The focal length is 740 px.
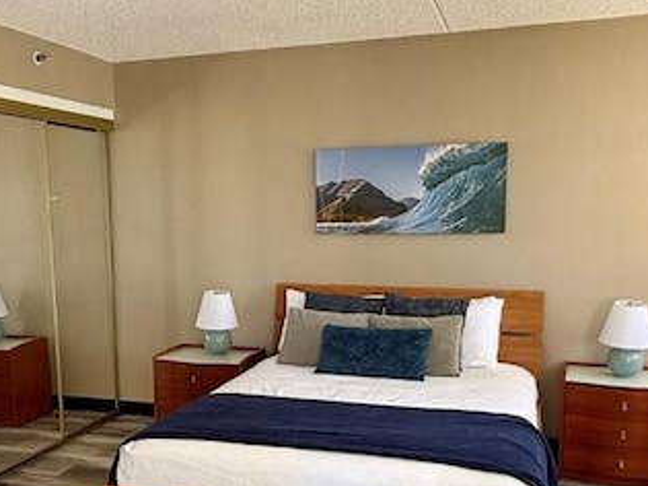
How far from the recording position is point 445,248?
4.67m

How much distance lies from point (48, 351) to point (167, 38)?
223cm

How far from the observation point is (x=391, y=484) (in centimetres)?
258

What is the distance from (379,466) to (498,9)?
8.41 feet

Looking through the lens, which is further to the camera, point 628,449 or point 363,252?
point 363,252

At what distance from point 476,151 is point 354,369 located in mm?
1545

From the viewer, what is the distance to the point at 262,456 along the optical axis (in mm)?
2735

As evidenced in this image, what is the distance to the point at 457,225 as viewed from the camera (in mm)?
4628

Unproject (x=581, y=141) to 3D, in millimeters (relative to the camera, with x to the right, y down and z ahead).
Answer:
(1440, -556, 4479)

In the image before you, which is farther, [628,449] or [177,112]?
[177,112]

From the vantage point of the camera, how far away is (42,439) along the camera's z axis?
4716 millimetres

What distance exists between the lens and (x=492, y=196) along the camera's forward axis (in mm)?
4580

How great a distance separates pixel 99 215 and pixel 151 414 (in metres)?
1.50

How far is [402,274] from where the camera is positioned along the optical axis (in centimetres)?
473

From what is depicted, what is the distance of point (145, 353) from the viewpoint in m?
5.28

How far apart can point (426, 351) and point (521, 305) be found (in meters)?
0.82

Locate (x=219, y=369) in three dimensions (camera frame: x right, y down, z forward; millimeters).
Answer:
(-661, 796, 4575)

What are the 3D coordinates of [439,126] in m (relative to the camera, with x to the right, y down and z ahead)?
(0.68, -0.68, 4.67)

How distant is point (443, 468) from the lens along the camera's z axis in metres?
2.58

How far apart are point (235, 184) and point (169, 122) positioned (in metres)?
0.64

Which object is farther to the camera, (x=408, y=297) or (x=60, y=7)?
(x=408, y=297)
